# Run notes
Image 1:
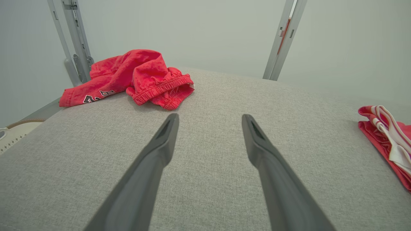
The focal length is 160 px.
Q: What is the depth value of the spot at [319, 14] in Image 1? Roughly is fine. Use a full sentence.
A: The distance between the lens and the spot at [319, 14] in Image 1 is 63cm.
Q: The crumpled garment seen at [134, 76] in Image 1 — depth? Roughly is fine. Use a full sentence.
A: The depth at the crumpled garment seen at [134, 76] in Image 1 is 28cm.
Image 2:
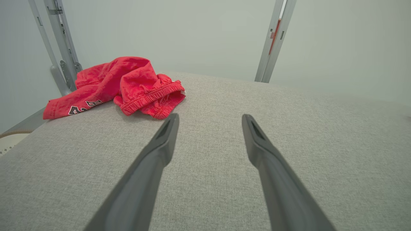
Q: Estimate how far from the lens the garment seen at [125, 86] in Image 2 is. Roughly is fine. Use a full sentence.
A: The distance between the lens and the garment seen at [125, 86] in Image 2 is 26cm.
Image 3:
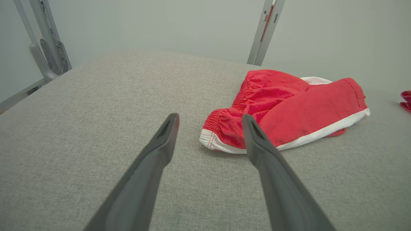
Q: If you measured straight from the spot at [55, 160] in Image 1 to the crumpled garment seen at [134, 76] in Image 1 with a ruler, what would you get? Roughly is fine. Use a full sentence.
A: A straight line from the spot at [55, 160] in Image 1 to the crumpled garment seen at [134, 76] in Image 1 would be 17cm long.
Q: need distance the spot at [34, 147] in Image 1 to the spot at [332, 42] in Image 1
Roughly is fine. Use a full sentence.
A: distance from the spot at [34, 147] in Image 1 to the spot at [332, 42] in Image 1 is roughly 100cm
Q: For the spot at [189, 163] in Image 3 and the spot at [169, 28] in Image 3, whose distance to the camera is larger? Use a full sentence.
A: Comparing how far the spot at [189, 163] in Image 3 and the spot at [169, 28] in Image 3 are from the camera, the farther is the spot at [169, 28] in Image 3.
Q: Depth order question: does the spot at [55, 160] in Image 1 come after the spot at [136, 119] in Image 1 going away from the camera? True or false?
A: false
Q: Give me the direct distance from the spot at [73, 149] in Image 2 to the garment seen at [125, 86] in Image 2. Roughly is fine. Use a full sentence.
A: The estimated distance from the garment seen at [125, 86] in Image 2 to the spot at [73, 149] in Image 2 is 12cm.
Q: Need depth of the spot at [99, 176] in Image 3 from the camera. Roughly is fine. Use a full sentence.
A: Relative to the camera, the spot at [99, 176] in Image 3 sits at a depth of 17cm.
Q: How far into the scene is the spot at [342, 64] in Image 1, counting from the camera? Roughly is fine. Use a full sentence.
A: The spot at [342, 64] in Image 1 appears at a camera distance of 72cm.
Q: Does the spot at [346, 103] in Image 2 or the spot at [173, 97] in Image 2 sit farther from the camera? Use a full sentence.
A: Ranking the spot at [346, 103] in Image 2 and the spot at [173, 97] in Image 2 by depth, the farther comes out as the spot at [346, 103] in Image 2.
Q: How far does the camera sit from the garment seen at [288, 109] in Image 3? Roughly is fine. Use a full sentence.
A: In camera coordinates, the garment seen at [288, 109] in Image 3 has a depth of 23cm.
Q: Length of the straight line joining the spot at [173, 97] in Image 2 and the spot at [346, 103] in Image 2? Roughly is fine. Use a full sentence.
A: A string stretched from the spot at [173, 97] in Image 2 to the spot at [346, 103] in Image 2 would measure 46cm.
